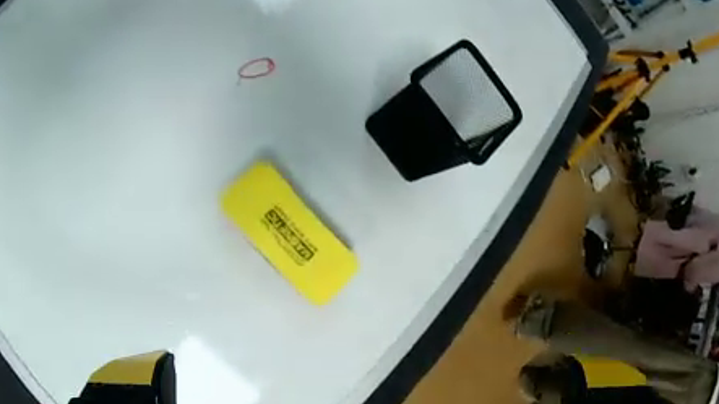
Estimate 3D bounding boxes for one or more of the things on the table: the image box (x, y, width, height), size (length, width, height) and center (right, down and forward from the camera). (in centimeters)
- black mesh pen holder: [365, 41, 156, 141], [8.4, 8.1, 9.8], [6.5, -7.1, 27.5] cm

